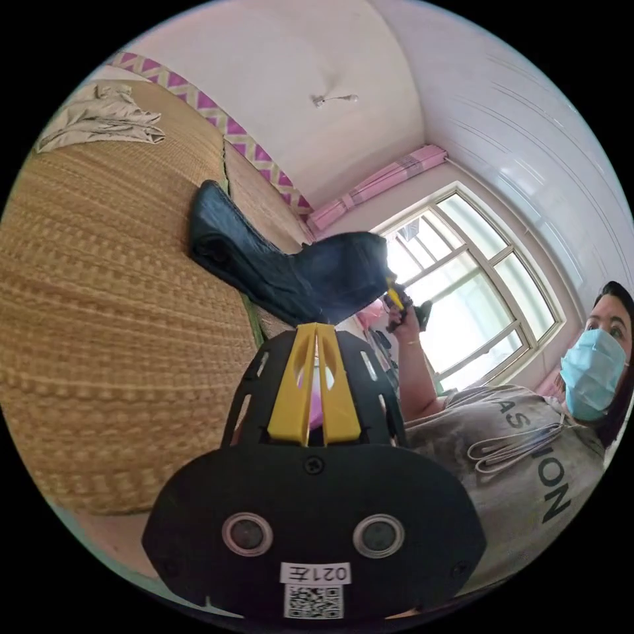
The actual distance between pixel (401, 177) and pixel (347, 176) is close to 0.8 metres.
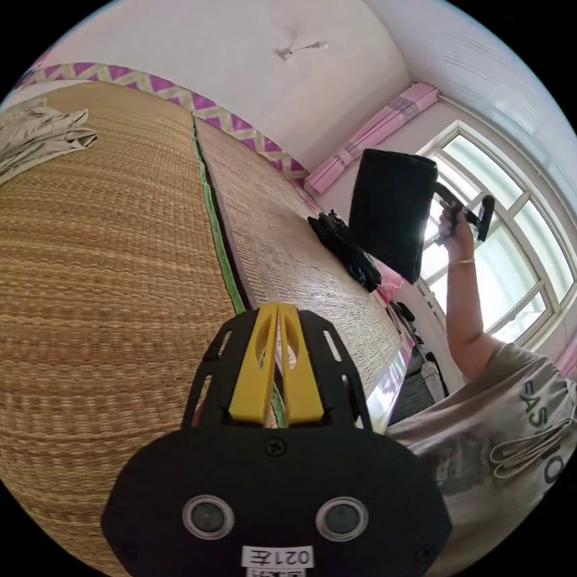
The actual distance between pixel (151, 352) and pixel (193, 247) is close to 0.2 metres.
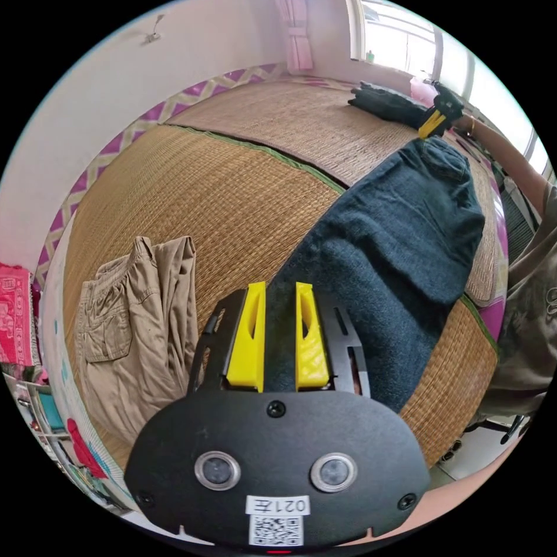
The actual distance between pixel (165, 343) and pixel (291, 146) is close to 0.6 metres.
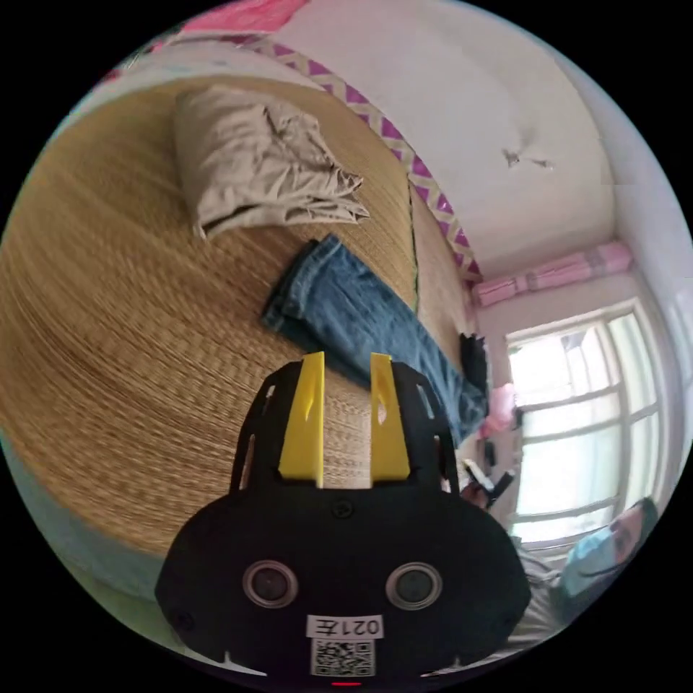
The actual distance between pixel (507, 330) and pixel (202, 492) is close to 2.8 metres.
